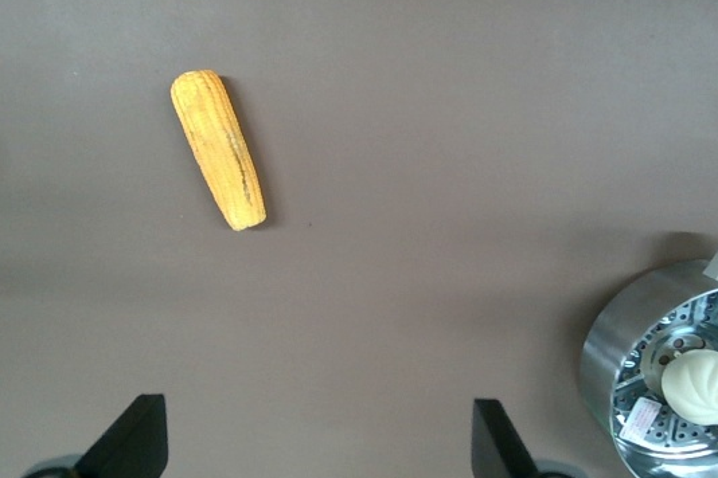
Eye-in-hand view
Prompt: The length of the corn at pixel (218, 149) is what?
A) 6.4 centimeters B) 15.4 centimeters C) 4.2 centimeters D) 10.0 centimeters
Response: B)

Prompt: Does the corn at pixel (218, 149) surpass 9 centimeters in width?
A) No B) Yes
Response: A)

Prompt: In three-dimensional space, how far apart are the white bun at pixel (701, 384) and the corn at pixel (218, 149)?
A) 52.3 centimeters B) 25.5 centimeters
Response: A)

